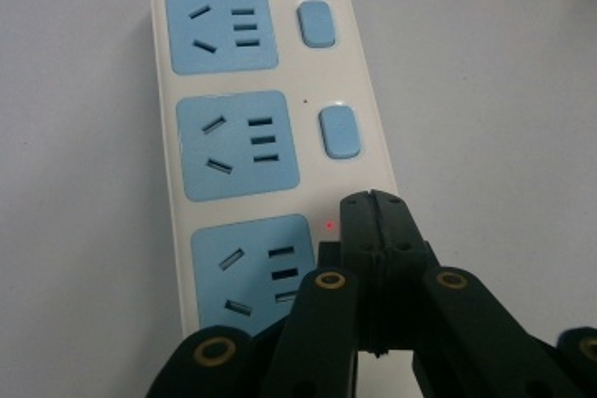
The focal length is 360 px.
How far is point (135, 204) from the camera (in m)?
0.133
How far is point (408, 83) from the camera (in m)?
0.166
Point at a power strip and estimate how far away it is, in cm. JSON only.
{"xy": [274, 141], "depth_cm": 11.7}
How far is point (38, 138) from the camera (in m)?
0.133
